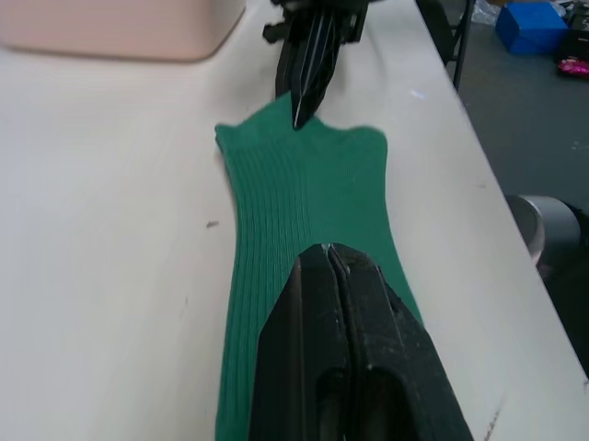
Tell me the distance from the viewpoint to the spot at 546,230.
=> 12.9 in
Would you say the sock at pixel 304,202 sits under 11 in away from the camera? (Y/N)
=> Y
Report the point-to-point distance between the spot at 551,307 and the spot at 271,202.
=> 5.7 in
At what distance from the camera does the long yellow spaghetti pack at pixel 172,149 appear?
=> long yellow spaghetti pack not found
